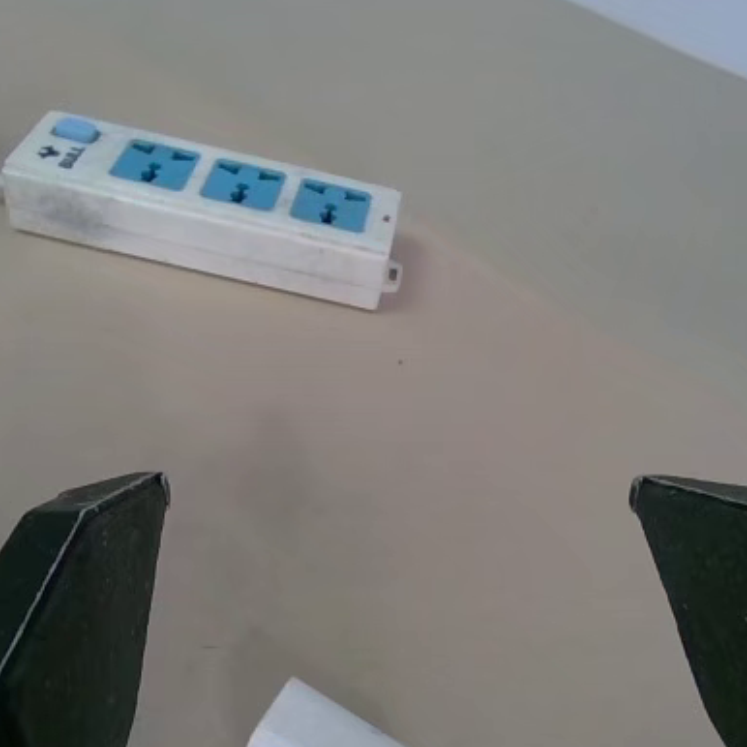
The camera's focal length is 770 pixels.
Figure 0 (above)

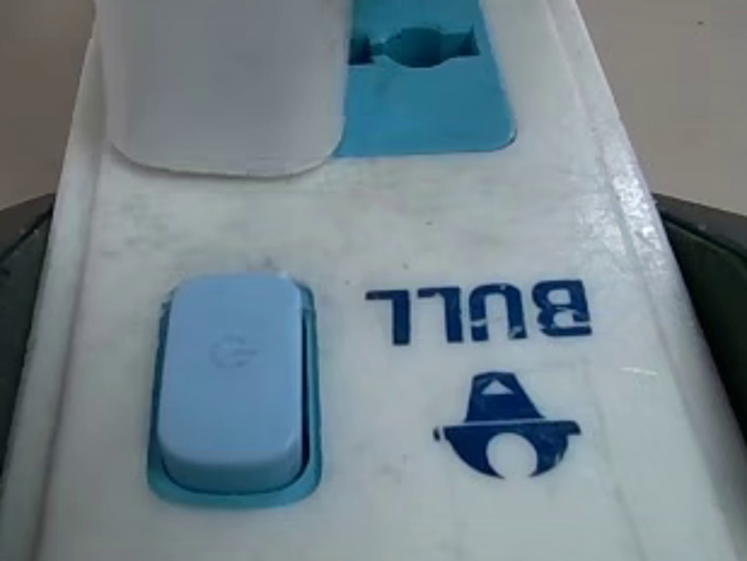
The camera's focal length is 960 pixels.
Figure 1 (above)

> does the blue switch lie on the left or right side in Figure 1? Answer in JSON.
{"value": "left"}
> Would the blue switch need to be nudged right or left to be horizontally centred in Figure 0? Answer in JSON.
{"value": "right"}
